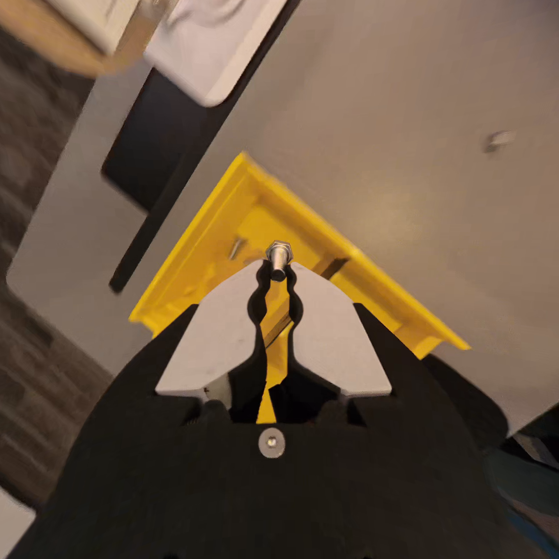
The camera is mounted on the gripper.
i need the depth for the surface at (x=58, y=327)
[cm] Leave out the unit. 40.7
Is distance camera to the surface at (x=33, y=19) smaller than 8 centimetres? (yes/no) no
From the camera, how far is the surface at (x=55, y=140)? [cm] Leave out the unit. 111.2
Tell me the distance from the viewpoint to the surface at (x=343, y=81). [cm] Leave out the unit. 27.8
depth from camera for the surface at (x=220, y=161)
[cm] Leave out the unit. 31.7
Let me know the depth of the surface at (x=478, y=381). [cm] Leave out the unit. 32.1
